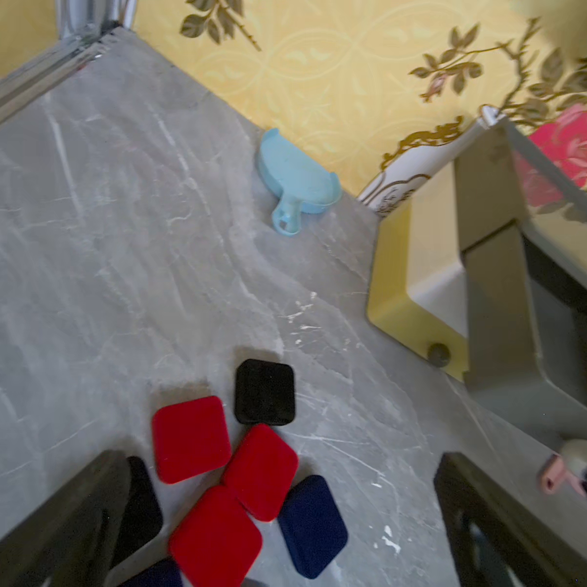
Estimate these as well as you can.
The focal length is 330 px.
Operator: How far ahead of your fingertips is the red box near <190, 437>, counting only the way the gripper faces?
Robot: 123 millimeters
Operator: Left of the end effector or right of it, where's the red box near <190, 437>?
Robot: left
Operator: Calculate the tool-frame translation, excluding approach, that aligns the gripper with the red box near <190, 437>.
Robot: left 70 millimeters and down 136 millimeters
